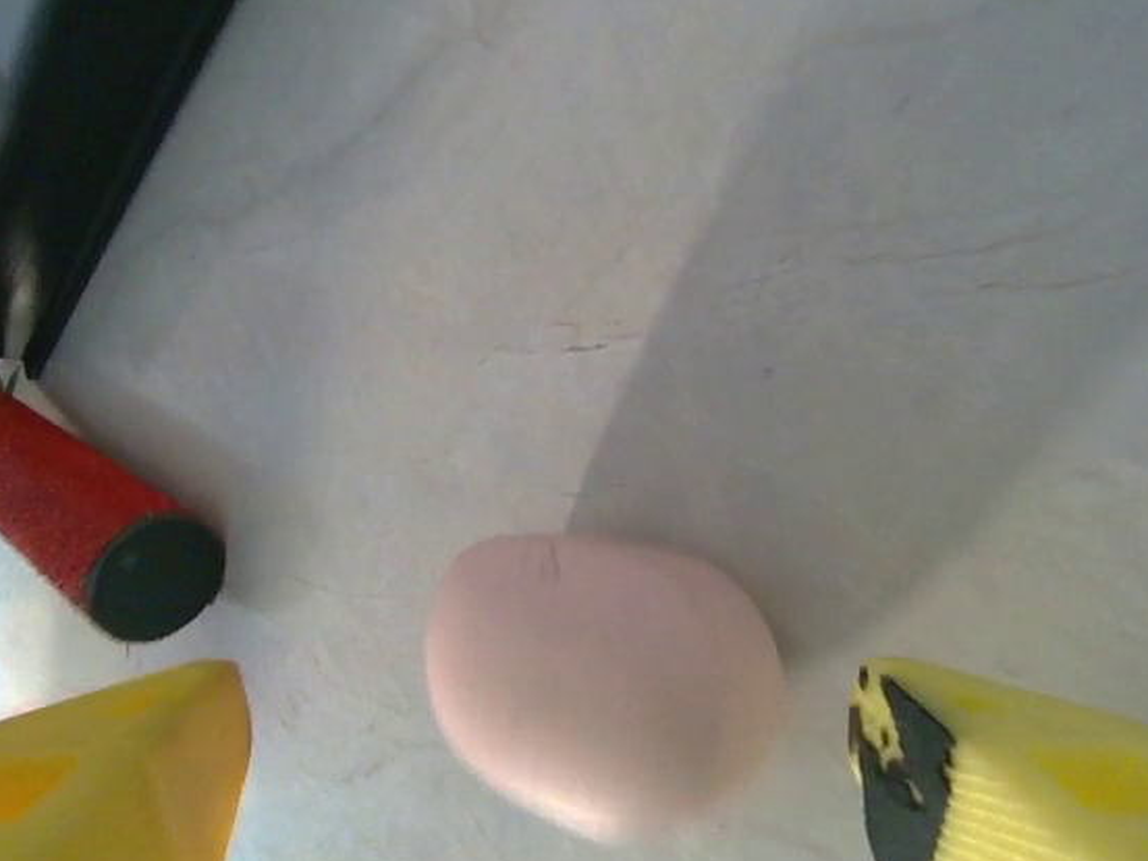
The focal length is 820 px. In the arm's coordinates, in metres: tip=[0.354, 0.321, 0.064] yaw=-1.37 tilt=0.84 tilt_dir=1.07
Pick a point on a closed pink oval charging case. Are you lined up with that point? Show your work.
Closed pink oval charging case: at (605, 683)
Where the gripper would land, going straight down: (652, 659)
Error right in the picture ≈ -0.008 m
Error up in the picture ≈ -0.004 m
Picture right, in the arm's axes = (cos(yaw), sin(yaw)) = (cos(-1.37), sin(-1.37)) = (0.199, -0.980)
Picture up, in the arm's axes = (-sin(yaw), cos(yaw)) = (0.980, 0.199)
Move = error right × picture right + error up × picture up = -0.008 × (0.199, -0.980) + (-0.004) × (0.980, 0.199) = (-0.006, 0.007) m
Target = tip + move = (0.354, 0.321) + (-0.006, 0.007) = (0.348, 0.328) m
Length of the move = √((-0.006)² + 0.007²) = 0.009 m
Lined up (within 0.02 m)? 0.009 < 0.02, so yes
